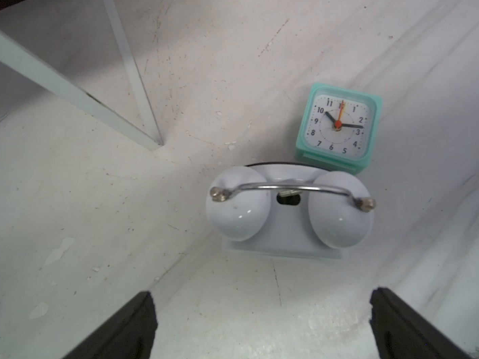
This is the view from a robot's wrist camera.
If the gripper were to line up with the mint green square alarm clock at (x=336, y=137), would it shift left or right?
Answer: Right, no doubt.
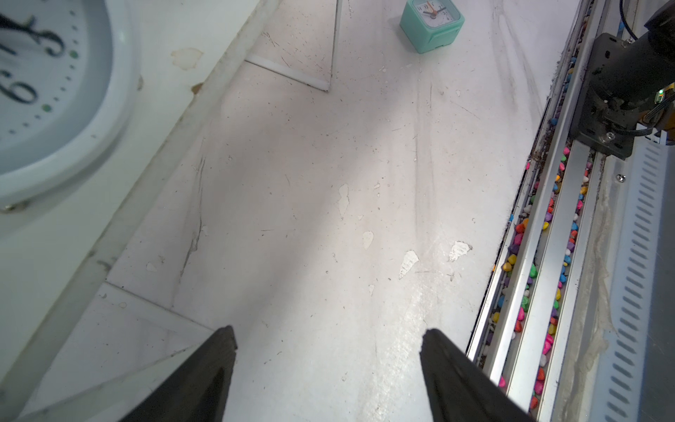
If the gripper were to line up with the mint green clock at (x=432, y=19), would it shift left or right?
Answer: Right, no doubt.
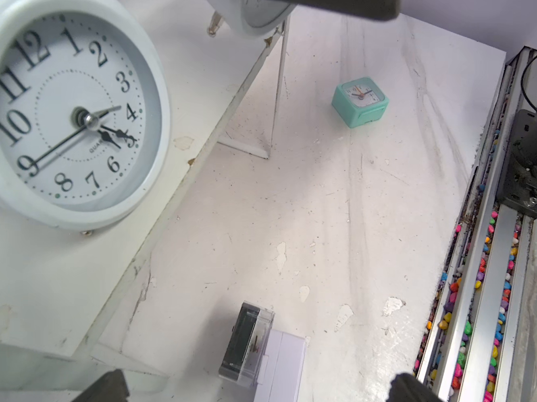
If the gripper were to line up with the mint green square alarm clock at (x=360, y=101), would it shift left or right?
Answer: Right, no doubt.
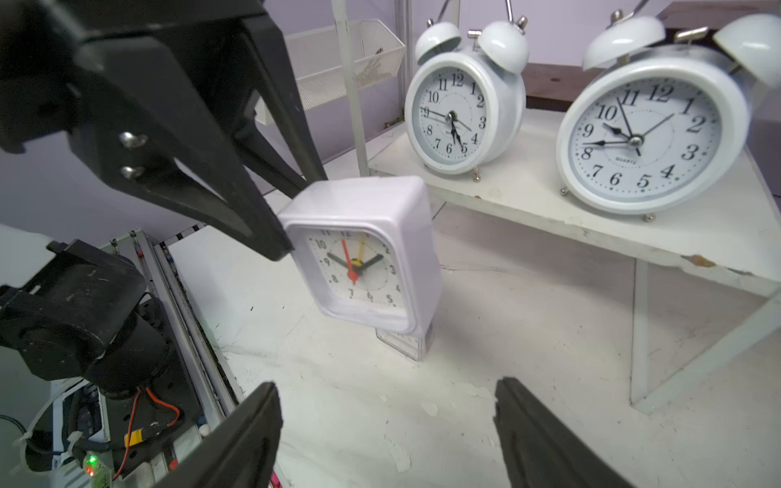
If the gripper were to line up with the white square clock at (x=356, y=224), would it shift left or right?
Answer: Left, no doubt.
